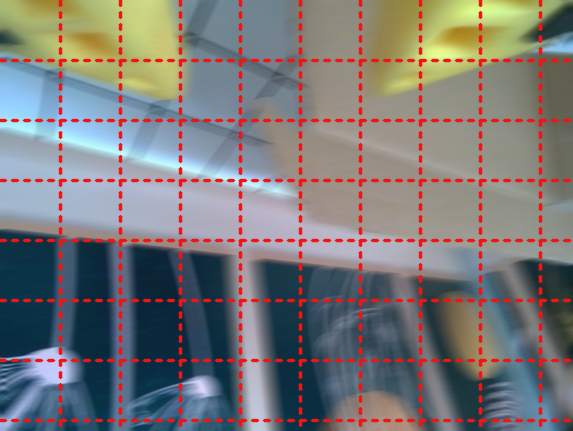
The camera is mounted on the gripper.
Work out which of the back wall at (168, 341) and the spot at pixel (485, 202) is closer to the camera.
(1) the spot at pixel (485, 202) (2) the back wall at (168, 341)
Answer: 1
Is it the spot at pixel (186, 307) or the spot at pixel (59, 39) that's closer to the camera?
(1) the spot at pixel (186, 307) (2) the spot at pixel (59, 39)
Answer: 2
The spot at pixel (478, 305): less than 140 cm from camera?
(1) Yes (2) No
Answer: 1
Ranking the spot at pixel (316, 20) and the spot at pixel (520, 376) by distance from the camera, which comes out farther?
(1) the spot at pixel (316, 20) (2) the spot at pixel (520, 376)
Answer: 2
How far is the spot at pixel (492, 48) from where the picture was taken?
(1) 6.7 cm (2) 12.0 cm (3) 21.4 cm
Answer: 1
